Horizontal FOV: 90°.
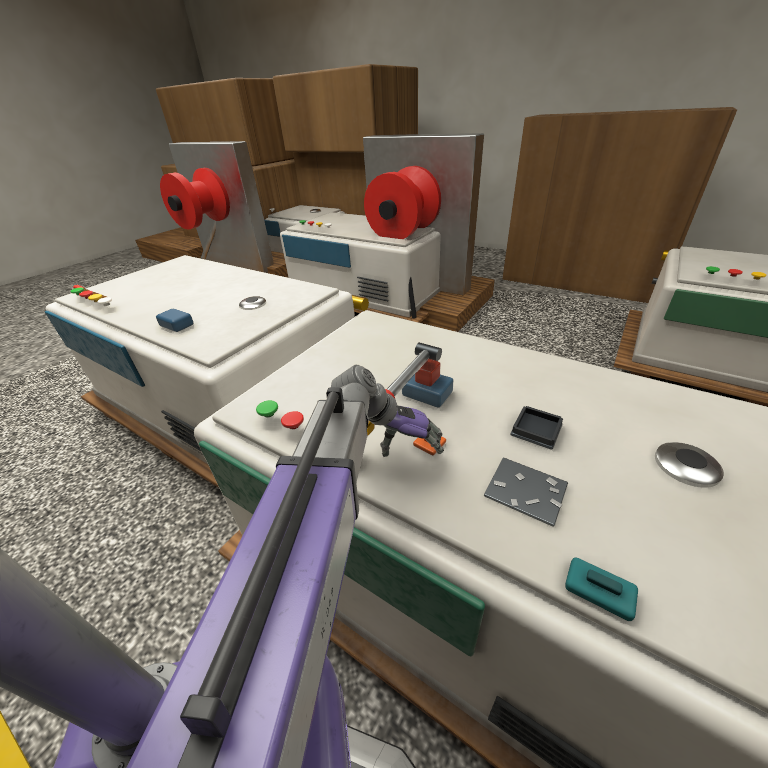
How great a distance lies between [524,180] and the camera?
3.160m

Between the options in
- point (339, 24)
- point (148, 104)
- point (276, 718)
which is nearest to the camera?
point (276, 718)

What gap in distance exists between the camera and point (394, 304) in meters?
2.877

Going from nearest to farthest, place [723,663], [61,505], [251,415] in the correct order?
1. [723,663]
2. [251,415]
3. [61,505]

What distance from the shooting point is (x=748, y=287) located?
183.6cm

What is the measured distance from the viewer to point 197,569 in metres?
1.495

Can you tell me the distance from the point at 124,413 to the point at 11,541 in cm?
71.8

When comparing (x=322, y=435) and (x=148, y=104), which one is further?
(x=148, y=104)

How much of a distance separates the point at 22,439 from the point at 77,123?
172.41 inches

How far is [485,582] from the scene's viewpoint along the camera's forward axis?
670 millimetres

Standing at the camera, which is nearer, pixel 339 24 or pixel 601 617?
pixel 601 617

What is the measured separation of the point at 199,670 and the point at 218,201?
12.633 ft

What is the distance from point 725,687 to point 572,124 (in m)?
3.395

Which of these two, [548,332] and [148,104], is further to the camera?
[148,104]

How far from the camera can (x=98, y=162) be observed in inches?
186.49

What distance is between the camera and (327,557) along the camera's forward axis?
35.6cm

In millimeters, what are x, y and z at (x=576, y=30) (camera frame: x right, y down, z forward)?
(1612, -2960, 3168)

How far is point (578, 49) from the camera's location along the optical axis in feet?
10.568

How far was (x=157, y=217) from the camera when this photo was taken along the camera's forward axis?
548.7 centimetres

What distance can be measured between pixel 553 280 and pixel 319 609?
3.692 metres

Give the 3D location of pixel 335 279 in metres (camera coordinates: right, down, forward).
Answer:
(-0.394, -0.849, 3.073)

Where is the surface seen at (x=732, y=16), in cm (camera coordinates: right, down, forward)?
(249.3, -262.9, 270.7)

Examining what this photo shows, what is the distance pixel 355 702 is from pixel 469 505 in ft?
2.757
